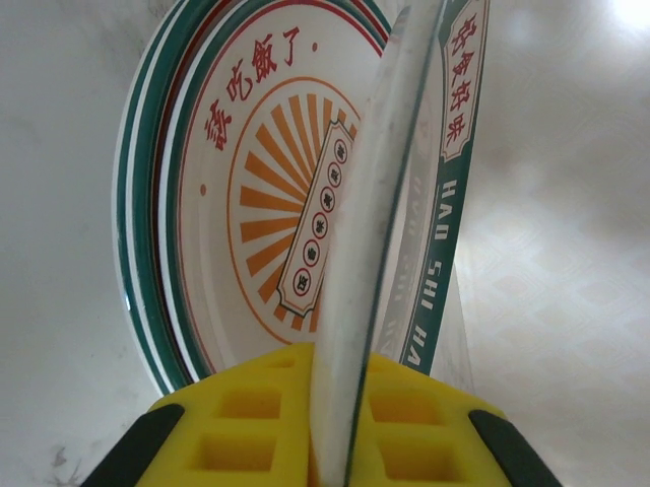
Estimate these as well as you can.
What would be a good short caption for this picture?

Gripper holding a patterned plate

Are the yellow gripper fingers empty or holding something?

Holding something

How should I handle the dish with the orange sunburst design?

Hold it firmly by the rim and set it down gently, as it could chip or break.

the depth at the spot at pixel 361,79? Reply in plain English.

It's roughly 182mm from the lens.

